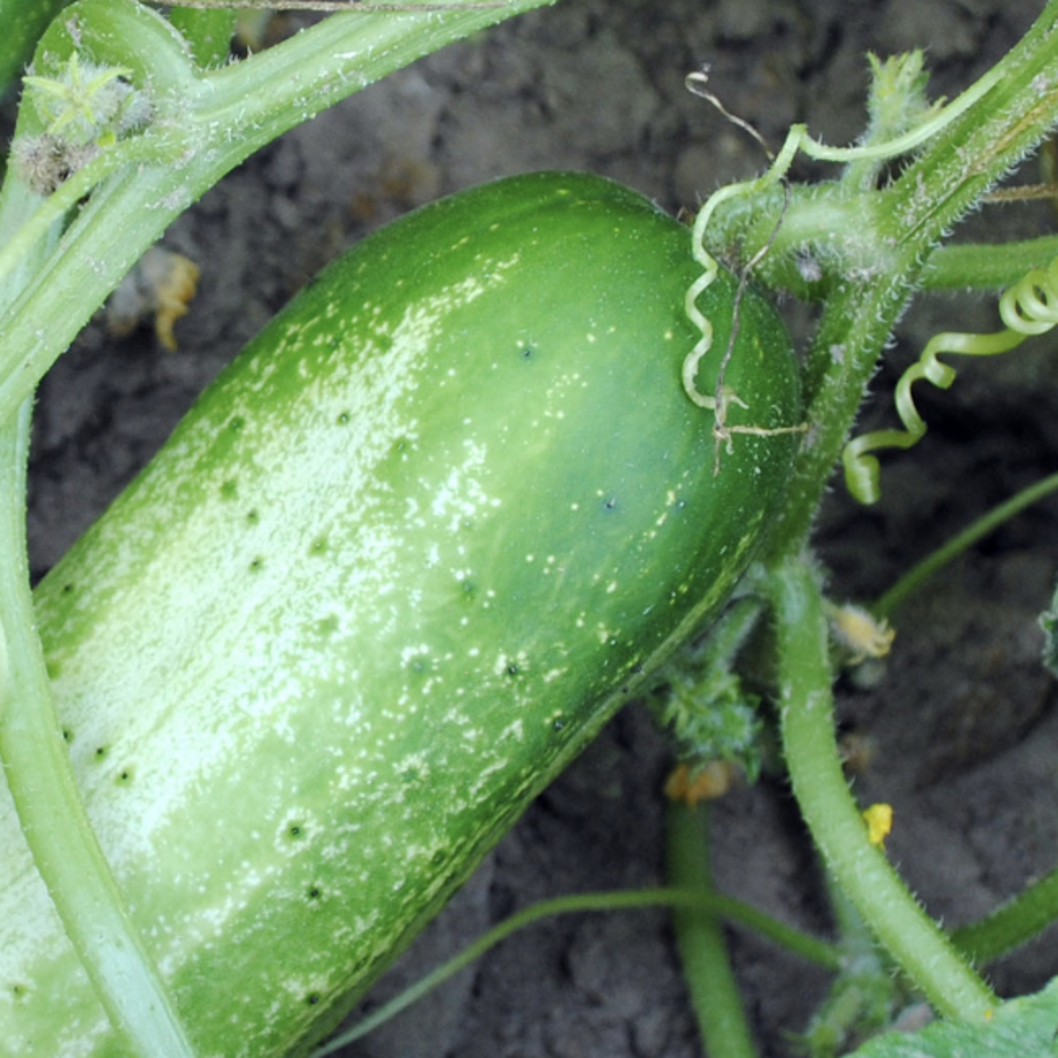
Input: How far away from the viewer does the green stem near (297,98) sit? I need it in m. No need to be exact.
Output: 0.36 metres
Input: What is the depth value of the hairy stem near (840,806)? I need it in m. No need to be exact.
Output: 0.38 metres
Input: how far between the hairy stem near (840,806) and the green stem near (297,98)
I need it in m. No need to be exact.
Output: 0.11 metres
